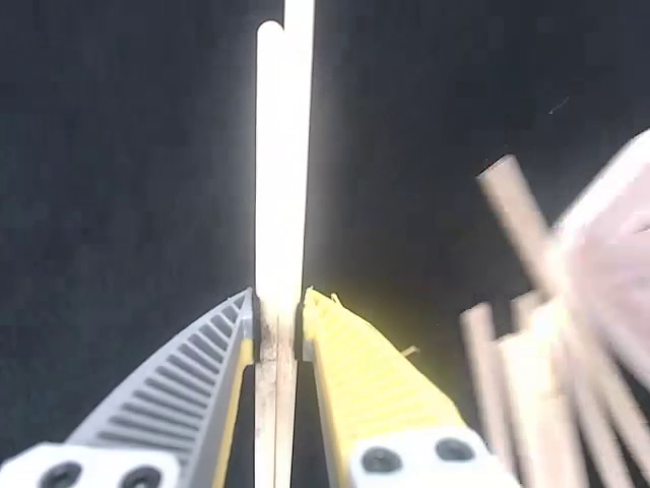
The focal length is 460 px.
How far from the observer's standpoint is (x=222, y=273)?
162 mm

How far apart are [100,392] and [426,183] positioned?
0.137 metres

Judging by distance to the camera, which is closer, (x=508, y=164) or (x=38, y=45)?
(x=38, y=45)

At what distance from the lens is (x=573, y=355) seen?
0.635 feet

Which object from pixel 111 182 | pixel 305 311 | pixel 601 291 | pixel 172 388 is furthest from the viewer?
pixel 601 291

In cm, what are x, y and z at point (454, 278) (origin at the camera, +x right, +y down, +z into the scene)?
(5.4, 1.5, 17.8)

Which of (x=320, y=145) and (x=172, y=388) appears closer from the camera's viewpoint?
(x=172, y=388)

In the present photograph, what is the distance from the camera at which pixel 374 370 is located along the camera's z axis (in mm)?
99

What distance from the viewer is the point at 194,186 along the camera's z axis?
0.511 ft

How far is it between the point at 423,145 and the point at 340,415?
0.358 feet

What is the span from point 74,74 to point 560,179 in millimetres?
174

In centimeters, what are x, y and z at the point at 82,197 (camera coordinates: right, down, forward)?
(-7.5, -1.3, 15.0)

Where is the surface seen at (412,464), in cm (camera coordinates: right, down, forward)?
(1.6, 3.6, 7.4)

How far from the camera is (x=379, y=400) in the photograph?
9.0cm

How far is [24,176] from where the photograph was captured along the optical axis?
0.478 ft

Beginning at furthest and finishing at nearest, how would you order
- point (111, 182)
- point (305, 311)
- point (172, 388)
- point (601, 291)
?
point (601, 291) → point (111, 182) → point (305, 311) → point (172, 388)

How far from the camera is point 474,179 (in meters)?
0.172

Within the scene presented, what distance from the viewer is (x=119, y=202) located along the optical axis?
0.152 m

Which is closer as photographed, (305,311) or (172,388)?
(172,388)

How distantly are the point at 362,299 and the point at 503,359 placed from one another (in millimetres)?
67

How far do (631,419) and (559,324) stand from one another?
0.192ft

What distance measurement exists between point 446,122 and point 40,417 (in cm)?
17.6

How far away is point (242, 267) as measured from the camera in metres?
0.163
